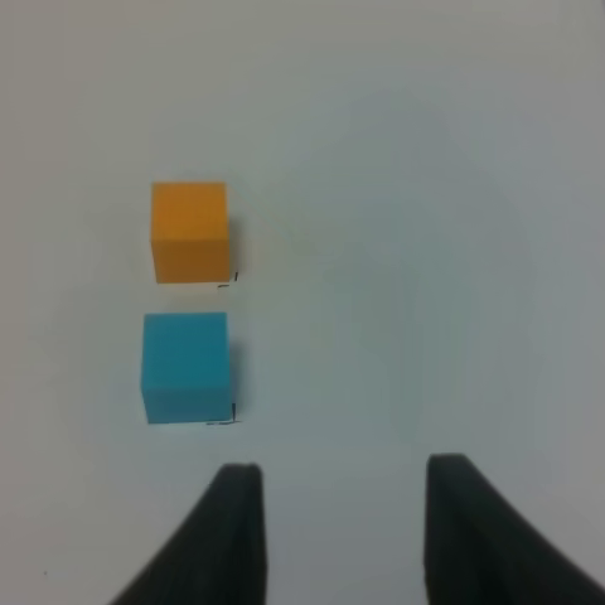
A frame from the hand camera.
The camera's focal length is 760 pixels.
Say left or right: where is the gripper relative to the blue block at (184, 366) in the picture?
Right
Based on the image, should the gripper go left or right to retreat from the orange block at (189, 231)?
Right
If someone slid the blue block at (184, 366) over to the orange block at (189, 231), would it travel up or down in the frame?
Up
